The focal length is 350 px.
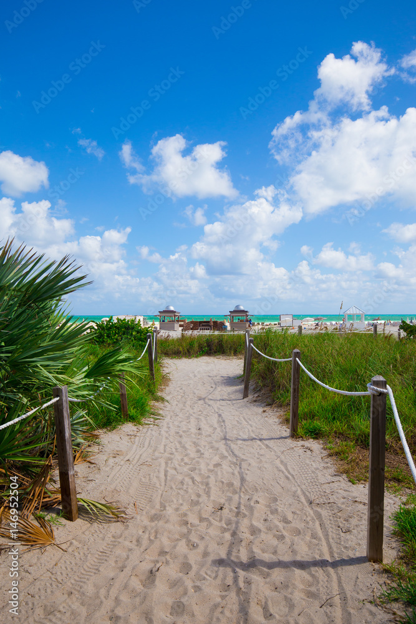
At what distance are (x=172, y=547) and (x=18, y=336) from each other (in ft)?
7.20

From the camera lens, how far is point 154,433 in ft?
17.6

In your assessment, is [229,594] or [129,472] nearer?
[229,594]

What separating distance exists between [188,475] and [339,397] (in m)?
2.48

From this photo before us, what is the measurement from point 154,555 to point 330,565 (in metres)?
1.27

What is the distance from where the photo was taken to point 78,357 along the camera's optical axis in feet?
13.7

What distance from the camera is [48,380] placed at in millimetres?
3162

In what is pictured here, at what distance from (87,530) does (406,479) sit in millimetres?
2953

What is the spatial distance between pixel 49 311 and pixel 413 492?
400 centimetres

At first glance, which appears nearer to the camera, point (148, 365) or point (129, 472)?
point (129, 472)

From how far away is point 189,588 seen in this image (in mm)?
2291

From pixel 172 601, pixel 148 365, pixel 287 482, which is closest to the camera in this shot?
pixel 172 601

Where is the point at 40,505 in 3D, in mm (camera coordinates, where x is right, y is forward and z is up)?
(-1397, 2891, -1619)

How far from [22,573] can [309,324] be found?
923 inches

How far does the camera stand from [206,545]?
8.86 feet

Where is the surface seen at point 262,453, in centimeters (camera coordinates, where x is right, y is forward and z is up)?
(70, 445, -182)

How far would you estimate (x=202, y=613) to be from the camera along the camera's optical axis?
2.10 metres

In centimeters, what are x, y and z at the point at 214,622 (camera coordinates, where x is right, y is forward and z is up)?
(4, 204, -183)

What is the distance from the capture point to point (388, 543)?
8.22 feet

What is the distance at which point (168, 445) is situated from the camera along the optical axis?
15.9ft

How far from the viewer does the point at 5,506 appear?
2.75 m

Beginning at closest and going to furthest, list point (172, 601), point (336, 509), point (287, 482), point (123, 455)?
point (172, 601)
point (336, 509)
point (287, 482)
point (123, 455)

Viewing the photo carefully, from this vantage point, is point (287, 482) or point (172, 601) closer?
point (172, 601)
